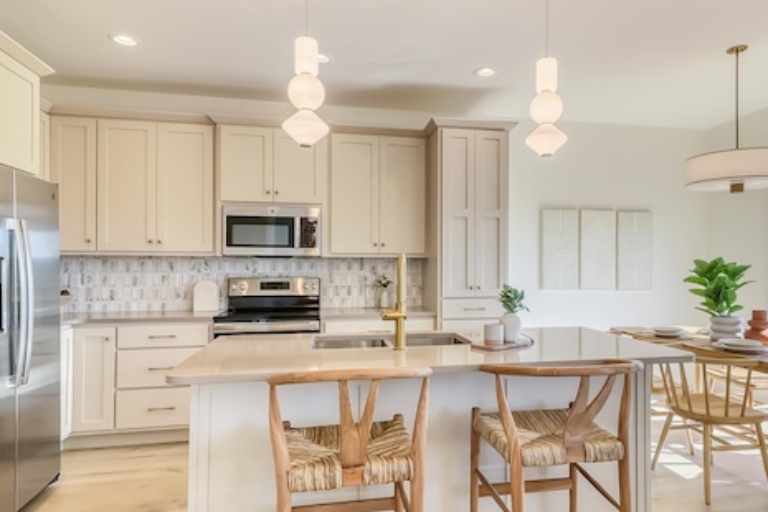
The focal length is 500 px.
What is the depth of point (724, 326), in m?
3.064
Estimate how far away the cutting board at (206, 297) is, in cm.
392.6
